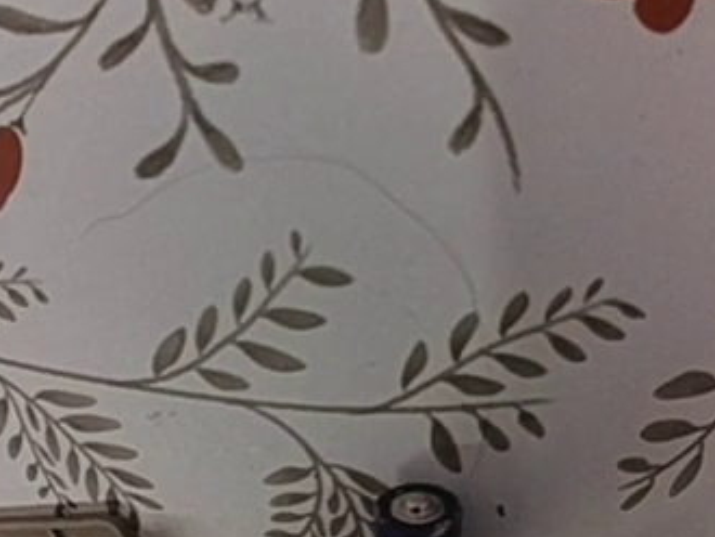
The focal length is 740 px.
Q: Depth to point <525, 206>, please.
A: 7cm.
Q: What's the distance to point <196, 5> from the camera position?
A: 7cm.
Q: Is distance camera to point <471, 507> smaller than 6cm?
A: No.
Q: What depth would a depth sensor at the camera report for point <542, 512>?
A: 8cm.
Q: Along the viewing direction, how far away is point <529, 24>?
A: 7cm.
